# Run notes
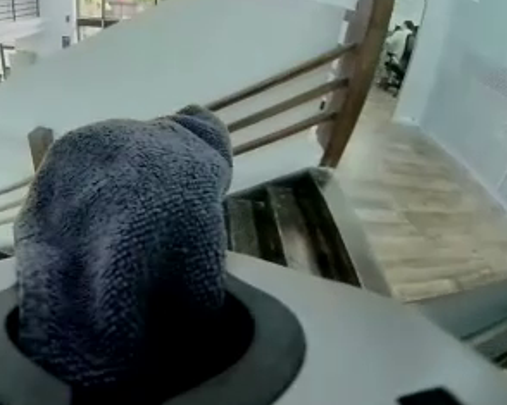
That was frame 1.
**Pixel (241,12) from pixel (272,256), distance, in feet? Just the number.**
4.3

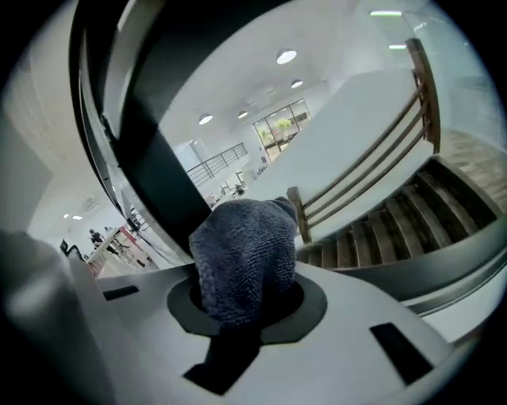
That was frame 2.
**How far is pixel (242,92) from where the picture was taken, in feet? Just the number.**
12.4

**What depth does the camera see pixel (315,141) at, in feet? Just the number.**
3.8

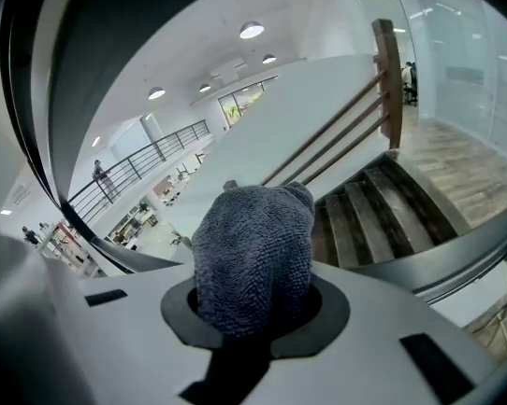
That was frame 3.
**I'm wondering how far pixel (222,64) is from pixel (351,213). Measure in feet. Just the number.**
20.5

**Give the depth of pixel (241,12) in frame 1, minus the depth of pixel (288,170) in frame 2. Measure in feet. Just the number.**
-1.3

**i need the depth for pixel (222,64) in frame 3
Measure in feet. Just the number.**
12.5

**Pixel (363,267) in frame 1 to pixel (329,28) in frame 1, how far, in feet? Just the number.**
3.8

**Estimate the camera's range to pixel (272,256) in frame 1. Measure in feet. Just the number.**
5.0

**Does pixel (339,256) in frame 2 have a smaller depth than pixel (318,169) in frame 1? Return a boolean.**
True

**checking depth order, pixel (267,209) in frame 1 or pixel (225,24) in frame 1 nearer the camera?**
pixel (225,24) in frame 1

